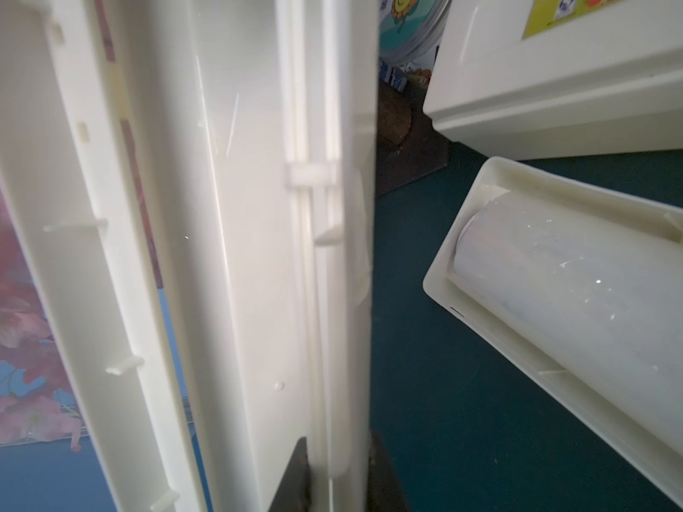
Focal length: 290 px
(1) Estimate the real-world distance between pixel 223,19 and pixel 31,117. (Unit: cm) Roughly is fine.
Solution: Around 6 centimetres, point to point.
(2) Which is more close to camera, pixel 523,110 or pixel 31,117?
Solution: That's pixel 31,117.
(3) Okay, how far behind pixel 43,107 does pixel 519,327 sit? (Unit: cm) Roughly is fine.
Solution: Something like 8 centimetres.
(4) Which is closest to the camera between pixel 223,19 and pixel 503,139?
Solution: Closer: pixel 223,19
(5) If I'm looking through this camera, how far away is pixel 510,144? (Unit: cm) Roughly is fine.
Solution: Somewhere near 19 centimetres.
